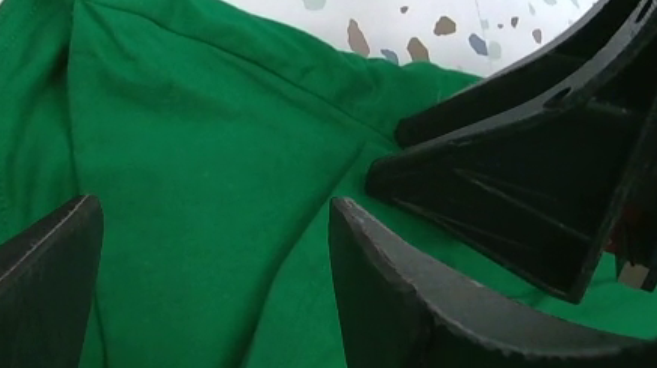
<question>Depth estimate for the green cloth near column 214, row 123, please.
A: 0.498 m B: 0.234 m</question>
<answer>B</answer>
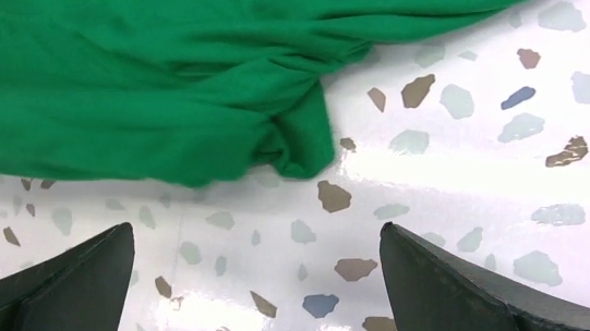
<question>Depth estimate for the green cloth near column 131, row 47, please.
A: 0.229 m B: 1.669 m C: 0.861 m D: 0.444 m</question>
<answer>A</answer>
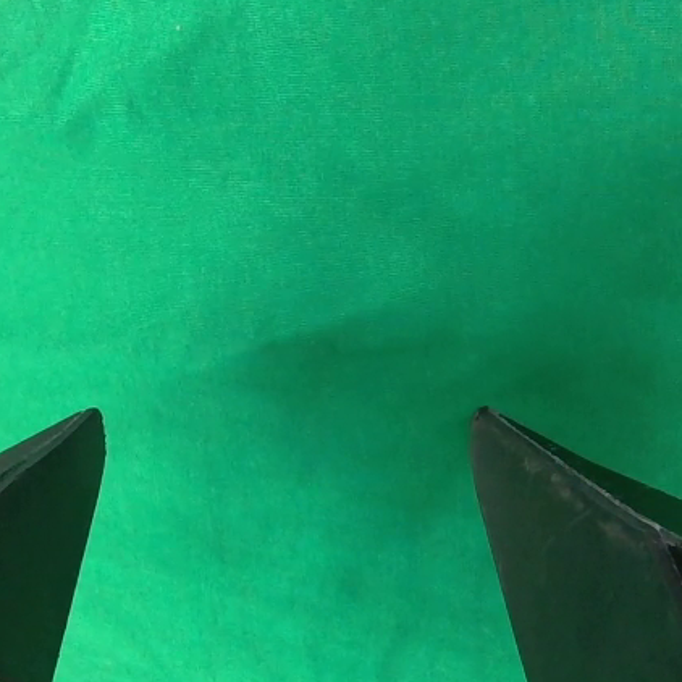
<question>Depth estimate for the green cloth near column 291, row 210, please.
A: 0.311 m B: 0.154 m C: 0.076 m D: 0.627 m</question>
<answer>B</answer>
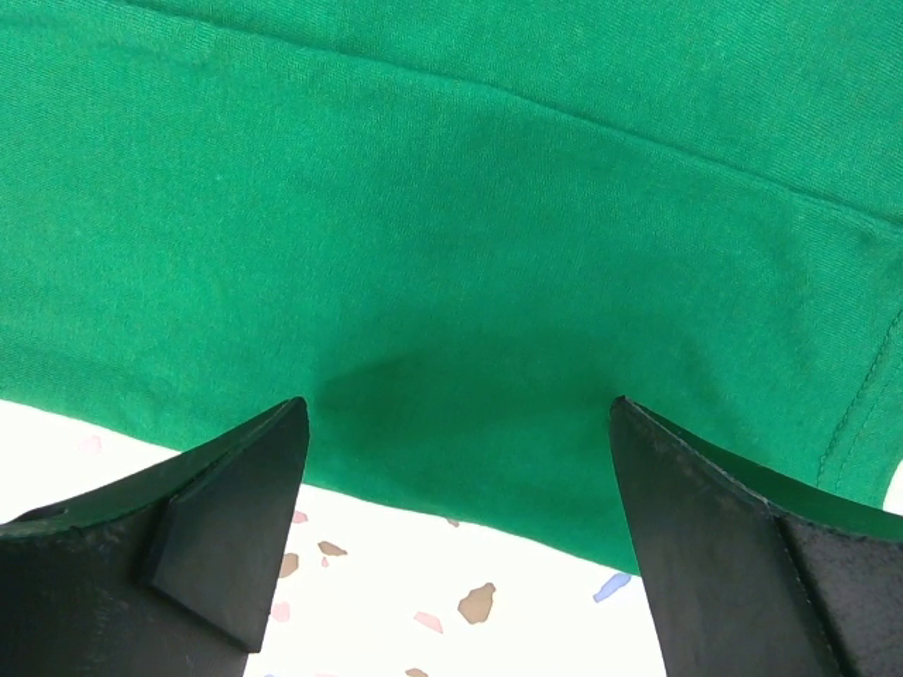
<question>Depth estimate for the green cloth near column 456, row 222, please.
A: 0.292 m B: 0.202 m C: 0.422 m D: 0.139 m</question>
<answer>D</answer>
